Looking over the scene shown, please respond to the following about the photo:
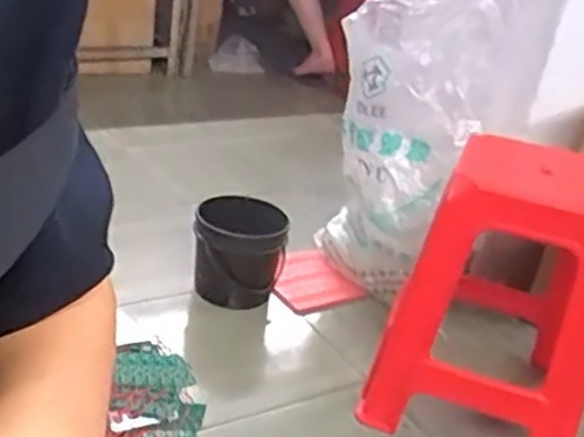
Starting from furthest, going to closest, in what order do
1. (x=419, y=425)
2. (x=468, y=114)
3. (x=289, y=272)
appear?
(x=289, y=272) > (x=468, y=114) > (x=419, y=425)

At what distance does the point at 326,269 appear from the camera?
5.955ft

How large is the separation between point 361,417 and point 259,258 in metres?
0.40

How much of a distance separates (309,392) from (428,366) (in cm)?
29.8

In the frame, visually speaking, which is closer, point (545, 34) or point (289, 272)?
point (545, 34)

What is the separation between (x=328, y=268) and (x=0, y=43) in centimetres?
161.1

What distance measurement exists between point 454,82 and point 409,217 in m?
0.27

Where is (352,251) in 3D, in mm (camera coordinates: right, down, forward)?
(131, 76, 1765)

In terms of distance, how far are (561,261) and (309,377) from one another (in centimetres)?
52.3

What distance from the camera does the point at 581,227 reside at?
3.964ft

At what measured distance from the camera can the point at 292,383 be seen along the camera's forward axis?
155.7 cm

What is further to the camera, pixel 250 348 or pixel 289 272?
pixel 289 272

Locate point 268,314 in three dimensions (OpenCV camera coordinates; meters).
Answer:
(-0.050, 0.208, 1.686)

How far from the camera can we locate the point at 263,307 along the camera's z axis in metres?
1.69

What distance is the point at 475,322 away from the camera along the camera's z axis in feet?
5.29

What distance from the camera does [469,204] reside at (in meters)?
1.33

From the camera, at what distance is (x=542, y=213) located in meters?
1.21

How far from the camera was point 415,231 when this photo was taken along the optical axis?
1604mm

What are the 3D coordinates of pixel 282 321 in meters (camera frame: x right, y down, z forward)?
(-0.021, 0.220, 1.670)

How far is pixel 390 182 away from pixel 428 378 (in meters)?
0.47

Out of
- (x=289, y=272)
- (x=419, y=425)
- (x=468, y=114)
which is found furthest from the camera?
(x=289, y=272)

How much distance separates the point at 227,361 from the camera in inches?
64.07
